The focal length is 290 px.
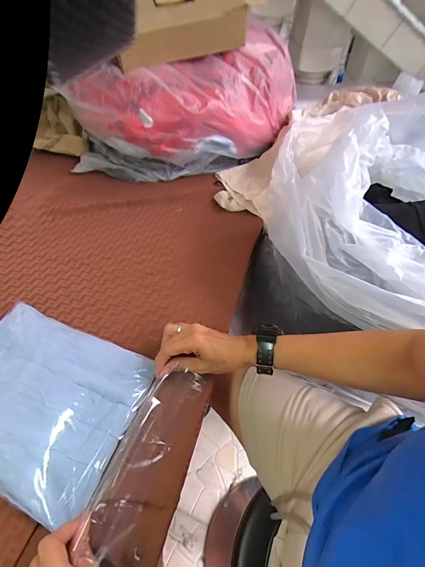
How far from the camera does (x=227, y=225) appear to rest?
66.2 centimetres

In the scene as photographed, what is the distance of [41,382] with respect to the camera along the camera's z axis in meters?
0.393

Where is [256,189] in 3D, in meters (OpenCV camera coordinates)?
(0.107, -0.226, 0.710)

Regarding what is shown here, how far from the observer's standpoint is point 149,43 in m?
0.633

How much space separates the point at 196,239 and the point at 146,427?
37.9 centimetres

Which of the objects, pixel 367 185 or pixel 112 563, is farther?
pixel 367 185

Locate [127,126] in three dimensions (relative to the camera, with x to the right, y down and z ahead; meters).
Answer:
(-0.170, -0.314, 0.588)

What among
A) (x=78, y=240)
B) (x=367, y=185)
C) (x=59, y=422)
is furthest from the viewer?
(x=78, y=240)

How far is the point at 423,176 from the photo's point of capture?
0.590 metres

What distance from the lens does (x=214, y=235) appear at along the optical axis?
0.638 metres

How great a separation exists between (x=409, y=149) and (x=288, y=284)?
14.68 inches

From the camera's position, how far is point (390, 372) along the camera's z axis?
348 mm

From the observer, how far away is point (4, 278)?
1.792ft

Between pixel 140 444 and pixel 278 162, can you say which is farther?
pixel 278 162

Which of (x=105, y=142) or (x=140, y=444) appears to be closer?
(x=140, y=444)

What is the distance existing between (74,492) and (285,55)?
99.7 centimetres

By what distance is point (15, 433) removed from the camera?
35.8 centimetres

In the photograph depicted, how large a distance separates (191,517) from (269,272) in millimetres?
756

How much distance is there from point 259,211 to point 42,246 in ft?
1.546

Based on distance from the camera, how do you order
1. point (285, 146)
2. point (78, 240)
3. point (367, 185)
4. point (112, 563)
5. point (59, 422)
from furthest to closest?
point (78, 240) → point (285, 146) → point (367, 185) → point (59, 422) → point (112, 563)

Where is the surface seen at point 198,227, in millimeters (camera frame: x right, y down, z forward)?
(-30, -125, 653)

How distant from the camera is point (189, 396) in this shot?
1.374ft

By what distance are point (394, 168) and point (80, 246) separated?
650 millimetres
